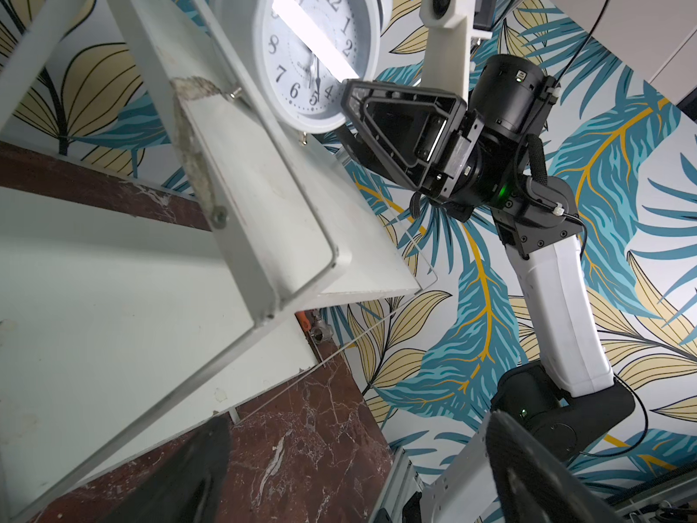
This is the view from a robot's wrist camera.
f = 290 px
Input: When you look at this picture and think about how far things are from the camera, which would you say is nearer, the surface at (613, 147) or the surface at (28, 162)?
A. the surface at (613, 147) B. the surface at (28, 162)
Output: B.
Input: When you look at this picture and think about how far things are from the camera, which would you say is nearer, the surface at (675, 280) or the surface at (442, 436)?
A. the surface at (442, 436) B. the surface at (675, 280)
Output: B.
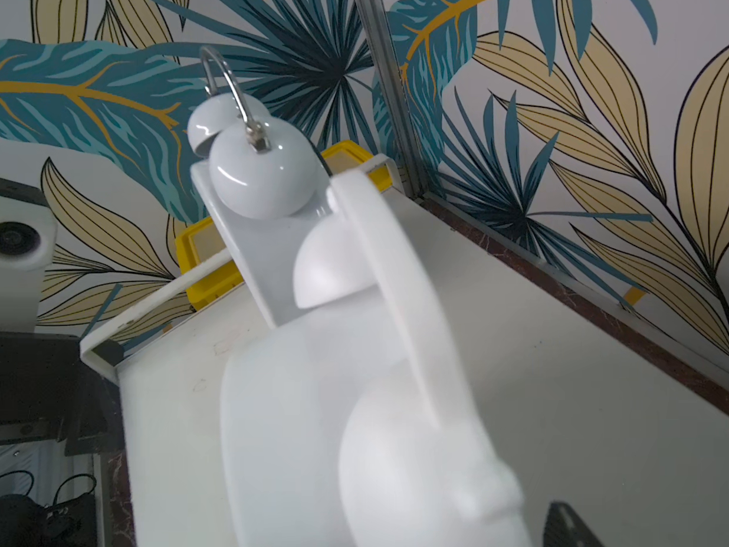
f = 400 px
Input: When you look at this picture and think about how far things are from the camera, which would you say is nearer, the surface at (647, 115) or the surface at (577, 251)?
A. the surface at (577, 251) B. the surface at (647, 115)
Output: B.
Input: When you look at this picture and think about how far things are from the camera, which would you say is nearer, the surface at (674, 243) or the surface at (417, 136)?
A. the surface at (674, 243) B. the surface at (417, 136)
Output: A.
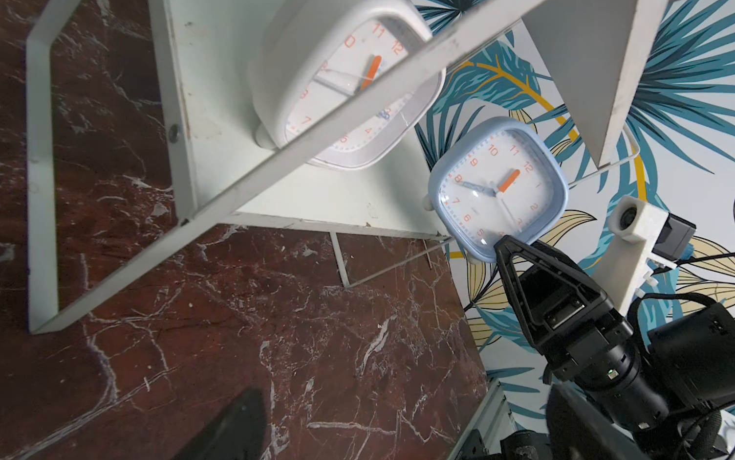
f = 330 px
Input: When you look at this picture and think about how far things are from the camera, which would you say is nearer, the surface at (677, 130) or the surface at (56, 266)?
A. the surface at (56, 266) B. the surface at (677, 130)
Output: A.
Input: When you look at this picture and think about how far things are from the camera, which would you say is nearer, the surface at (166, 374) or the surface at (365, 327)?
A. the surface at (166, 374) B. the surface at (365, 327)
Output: A.
